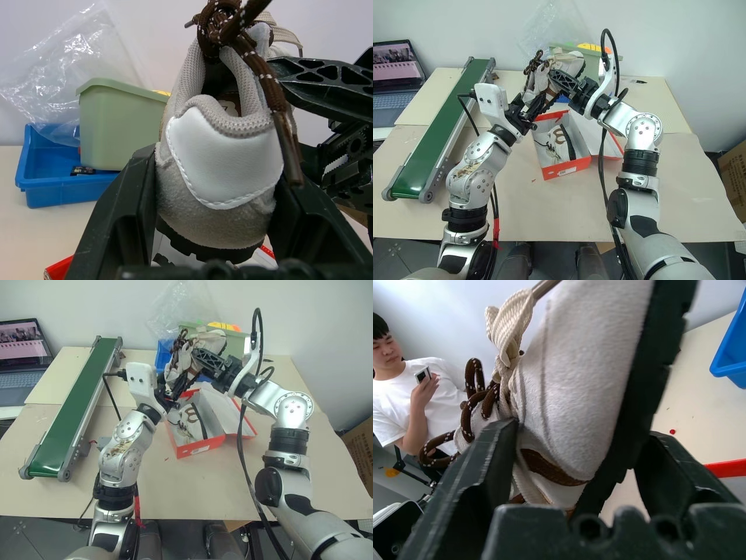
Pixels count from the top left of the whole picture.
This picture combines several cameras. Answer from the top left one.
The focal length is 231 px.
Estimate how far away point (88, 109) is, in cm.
40.6
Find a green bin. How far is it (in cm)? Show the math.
Position in the image: (119, 125)
Edges: (103, 170), (125, 83)
Apparent size = √((125 - 103)² + (170 - 83)²) = 90 px
Actual size ≈ 15.6 cm
Distance from the camera = focal length · actual size / apparent size = 231 · 15.6 / 90 = 40.0 cm
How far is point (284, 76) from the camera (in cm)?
9.9
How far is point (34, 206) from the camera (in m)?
0.36
